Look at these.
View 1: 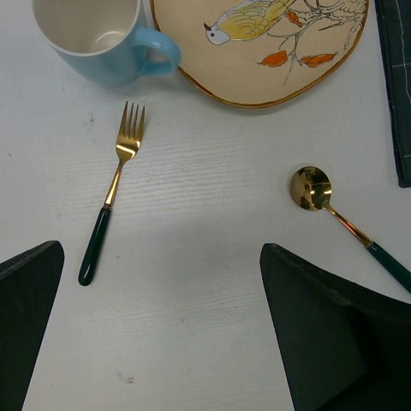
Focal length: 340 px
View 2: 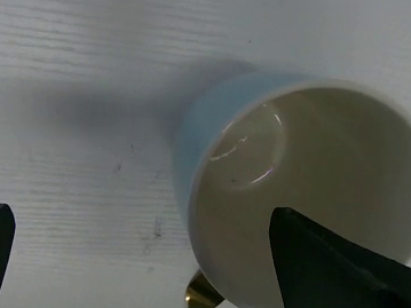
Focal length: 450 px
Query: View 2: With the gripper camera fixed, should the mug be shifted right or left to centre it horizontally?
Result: left
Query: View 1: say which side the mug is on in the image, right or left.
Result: left
